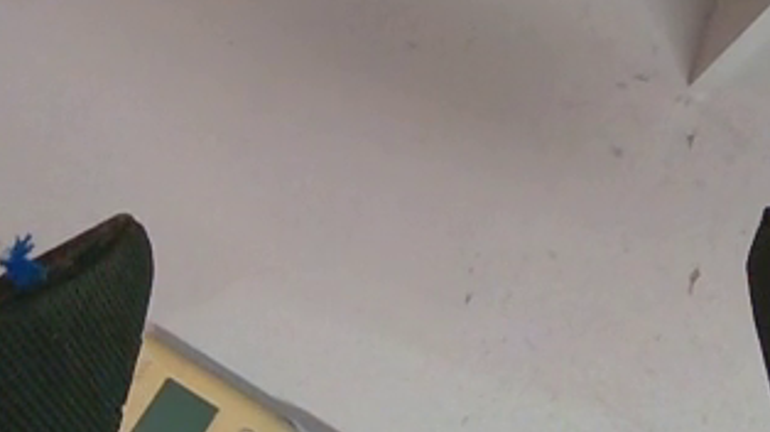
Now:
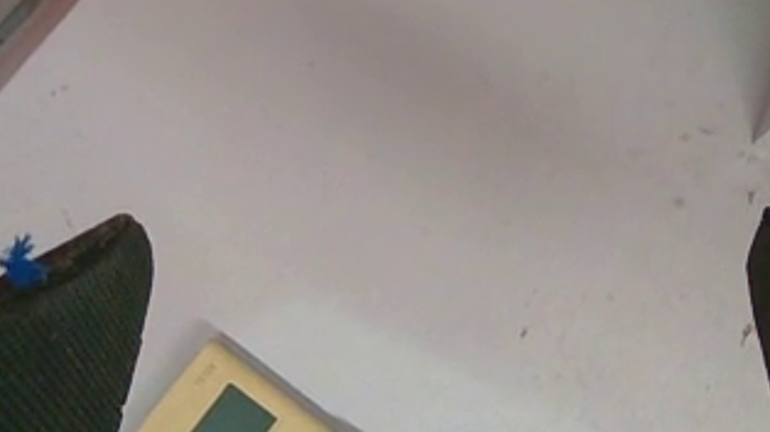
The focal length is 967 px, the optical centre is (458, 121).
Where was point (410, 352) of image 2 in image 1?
[353, 328]
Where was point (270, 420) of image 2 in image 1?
[213, 411]
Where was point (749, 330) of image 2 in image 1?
[696, 275]
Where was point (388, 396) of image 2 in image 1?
[334, 375]
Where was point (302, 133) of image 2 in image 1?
[226, 114]
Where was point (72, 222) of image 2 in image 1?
out of view
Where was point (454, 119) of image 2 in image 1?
[382, 86]
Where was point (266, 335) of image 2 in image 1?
[203, 324]
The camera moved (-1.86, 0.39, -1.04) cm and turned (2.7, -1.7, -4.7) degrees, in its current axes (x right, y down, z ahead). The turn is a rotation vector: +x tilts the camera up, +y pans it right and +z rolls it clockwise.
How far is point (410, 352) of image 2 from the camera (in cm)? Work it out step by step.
Match in image 1: (353, 328)
Lens distortion: small
Corrected for the turn = (353, 328) rotated by (-2.7, 1.7, 4.7) degrees = (362, 367)
Disparity in x = 362 - 410 = -48 px
Pixels from centre = 362 - 458 = -96 px
Depth = (focal length * move right - pixels from centre * move ahead) / disparity = (967 * (-1.86) - (-96) * (-1.04)) / (-48) = (-1798.62 - 99.84) / (-48) = -1898.46 / (-48) = 39.6 cm
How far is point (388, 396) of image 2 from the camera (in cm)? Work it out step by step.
Match in image 1: (334, 375)
Lens distortion: small
Corrected for the turn = (334, 375) rotated by (-2.7, 1.7, 4.7) degrees = (339, 413)
Disparity in x = 339 - 388 = -49 px
Pixels from centre = 339 - 458 = -119 px
Depth = (focal length * move right - pixels from centre * move ahead) / disparity = (967 * (-1.86) - (-119) * (-1.04)) / (-49) = (-1798.62 - 123.76) / (-49) = -1922.38 / (-49) = 39.2 cm
